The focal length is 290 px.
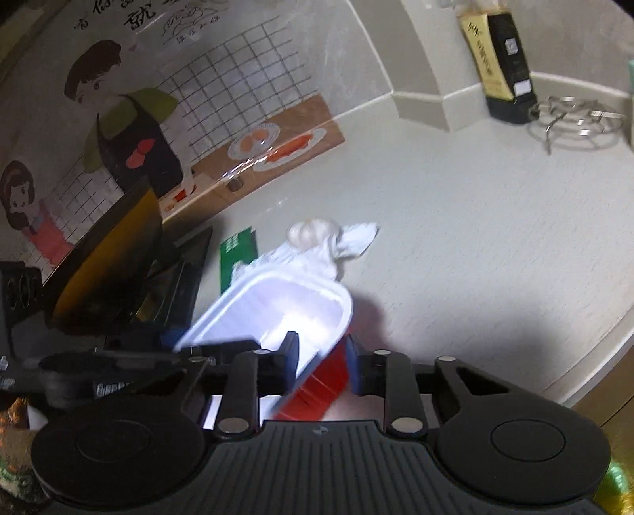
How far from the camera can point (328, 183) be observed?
1.503ft

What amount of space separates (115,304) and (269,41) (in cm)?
53.6

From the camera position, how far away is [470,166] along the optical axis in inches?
12.37

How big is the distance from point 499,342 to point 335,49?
592 millimetres

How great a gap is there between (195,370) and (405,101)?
586 millimetres

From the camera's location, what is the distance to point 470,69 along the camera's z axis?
35.7 centimetres

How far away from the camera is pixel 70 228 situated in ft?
1.819

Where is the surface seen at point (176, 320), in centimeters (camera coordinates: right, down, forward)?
(-18.7, 6.6, 34.8)

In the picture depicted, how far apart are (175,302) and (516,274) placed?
408 mm

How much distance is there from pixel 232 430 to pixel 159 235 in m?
0.400

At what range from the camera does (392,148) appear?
0.454m

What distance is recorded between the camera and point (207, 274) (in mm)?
415

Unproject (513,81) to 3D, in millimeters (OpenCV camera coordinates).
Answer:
(276, -271, 292)

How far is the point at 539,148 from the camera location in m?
0.274

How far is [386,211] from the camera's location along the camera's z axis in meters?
0.324

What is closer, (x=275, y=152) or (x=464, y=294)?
(x=464, y=294)

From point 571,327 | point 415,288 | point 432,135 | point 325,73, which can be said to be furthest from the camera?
point 325,73

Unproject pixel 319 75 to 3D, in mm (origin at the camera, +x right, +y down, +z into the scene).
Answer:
(-4, -393, 506)

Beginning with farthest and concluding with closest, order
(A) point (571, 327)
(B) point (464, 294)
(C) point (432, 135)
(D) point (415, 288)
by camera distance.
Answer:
(C) point (432, 135)
(D) point (415, 288)
(B) point (464, 294)
(A) point (571, 327)

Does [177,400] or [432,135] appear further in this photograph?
[432,135]

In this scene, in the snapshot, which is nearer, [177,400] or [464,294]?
[177,400]

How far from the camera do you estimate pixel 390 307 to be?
223 millimetres

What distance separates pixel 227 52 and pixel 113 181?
0.374 m
